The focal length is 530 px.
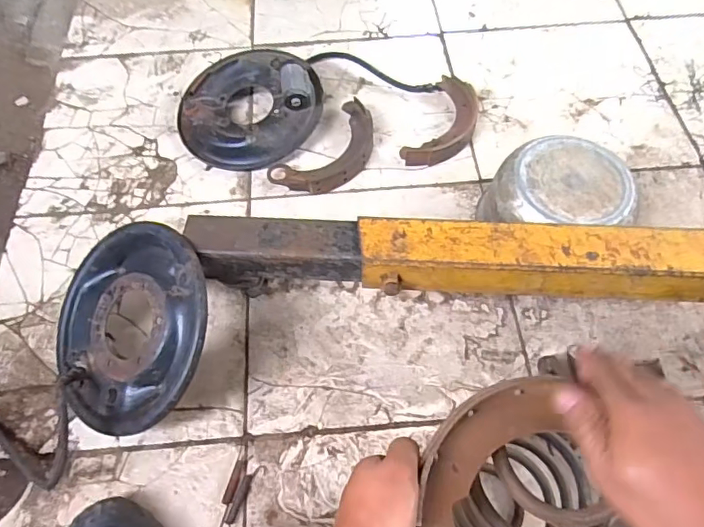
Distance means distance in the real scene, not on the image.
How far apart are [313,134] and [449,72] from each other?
0.306 metres

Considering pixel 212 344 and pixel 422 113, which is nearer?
pixel 212 344

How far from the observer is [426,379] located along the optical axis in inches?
29.50

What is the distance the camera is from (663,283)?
65.7 centimetres

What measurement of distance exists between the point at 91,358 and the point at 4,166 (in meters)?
0.465

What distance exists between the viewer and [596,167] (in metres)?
0.772

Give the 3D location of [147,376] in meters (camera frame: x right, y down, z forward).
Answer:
(-0.261, 0.144, 0.676)

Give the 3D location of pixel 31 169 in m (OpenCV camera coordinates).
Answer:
(-0.577, -0.169, 0.952)

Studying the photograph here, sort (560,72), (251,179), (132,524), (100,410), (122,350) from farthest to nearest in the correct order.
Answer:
(560,72)
(251,179)
(122,350)
(100,410)
(132,524)

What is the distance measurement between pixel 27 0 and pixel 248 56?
1.960 ft

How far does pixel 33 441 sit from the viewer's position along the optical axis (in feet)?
2.359

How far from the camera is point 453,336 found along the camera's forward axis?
783 mm

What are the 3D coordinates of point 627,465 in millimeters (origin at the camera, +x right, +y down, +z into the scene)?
(158, 116, 303)

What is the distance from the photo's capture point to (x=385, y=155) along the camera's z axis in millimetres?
942

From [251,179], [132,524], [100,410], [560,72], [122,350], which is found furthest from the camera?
[560,72]

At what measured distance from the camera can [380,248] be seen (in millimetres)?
662

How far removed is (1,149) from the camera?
3.130ft

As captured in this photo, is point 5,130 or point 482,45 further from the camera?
point 482,45

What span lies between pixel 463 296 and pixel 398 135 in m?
0.337

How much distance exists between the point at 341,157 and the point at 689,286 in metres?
0.554

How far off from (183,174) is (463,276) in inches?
21.44

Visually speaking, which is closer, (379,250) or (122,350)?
(379,250)

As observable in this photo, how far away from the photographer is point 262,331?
79.4 centimetres
